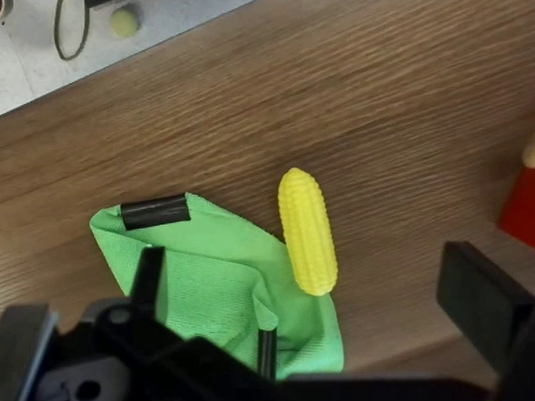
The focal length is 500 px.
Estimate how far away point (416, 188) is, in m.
0.36
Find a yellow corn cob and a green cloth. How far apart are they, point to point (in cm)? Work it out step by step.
Yellow corn cob: pixel (310, 253), depth ≈ 34.5 cm
Green cloth: pixel (237, 295), depth ≈ 39.0 cm
Offset across the image ≈ 6.1 cm
Depth offset = 39.0 - 34.5 = 4.5 cm
Total distance = √(offset across the image² + depth offset²) = √(6.1² + 4.5²) = 7.6 cm
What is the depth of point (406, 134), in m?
0.35
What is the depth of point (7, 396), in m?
0.09
